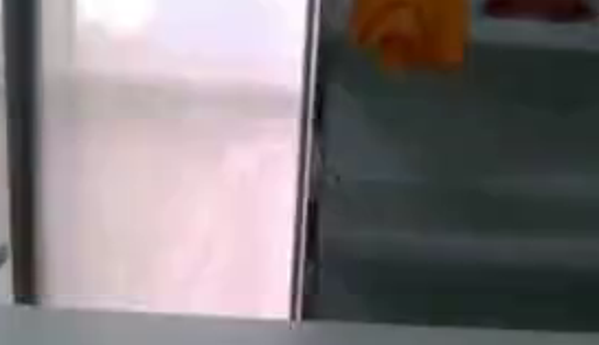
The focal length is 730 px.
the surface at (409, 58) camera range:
1.14 metres
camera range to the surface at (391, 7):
1.13 metres
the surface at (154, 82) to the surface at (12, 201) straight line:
0.46 metres
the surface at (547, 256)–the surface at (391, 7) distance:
0.48 metres
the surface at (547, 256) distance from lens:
1.19 metres
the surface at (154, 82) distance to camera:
1.75 metres
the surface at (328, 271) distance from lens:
1.56 metres
